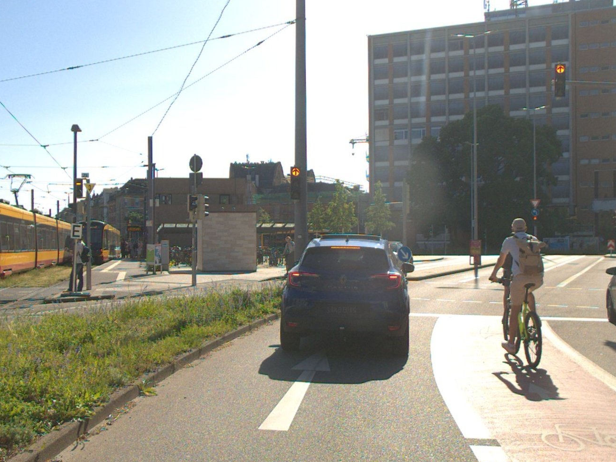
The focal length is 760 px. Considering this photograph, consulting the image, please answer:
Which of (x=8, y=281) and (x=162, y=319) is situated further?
(x=8, y=281)

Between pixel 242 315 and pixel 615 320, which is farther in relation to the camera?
pixel 615 320

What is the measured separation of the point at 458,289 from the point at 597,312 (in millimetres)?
6935

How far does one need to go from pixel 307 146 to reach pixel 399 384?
11.9m

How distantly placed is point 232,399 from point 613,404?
12.1ft

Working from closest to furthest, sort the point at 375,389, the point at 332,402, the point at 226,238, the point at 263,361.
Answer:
the point at 332,402 < the point at 375,389 < the point at 263,361 < the point at 226,238

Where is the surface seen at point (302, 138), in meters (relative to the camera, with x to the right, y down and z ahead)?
(-0.15, -2.25, 19.62)

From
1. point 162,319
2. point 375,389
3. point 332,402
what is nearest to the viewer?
point 332,402

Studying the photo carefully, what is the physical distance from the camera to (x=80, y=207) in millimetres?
24675

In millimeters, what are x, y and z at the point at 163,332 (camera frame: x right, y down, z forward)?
(-2110, 1411, 10991)

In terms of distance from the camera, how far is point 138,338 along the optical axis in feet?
32.3

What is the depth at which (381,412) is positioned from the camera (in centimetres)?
699

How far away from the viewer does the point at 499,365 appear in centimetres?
970

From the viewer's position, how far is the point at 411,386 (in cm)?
826

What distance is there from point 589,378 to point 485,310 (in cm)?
860

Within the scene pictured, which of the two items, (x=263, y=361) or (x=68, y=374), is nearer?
(x=68, y=374)

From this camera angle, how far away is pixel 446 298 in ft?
67.1

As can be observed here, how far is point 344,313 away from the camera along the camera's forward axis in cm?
1009

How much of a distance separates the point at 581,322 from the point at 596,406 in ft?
27.0

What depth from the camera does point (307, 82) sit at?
1977 centimetres

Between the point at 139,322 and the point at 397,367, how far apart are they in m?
4.32

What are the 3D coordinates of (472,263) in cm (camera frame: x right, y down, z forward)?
(879, 167, 4128)

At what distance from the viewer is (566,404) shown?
7.51m
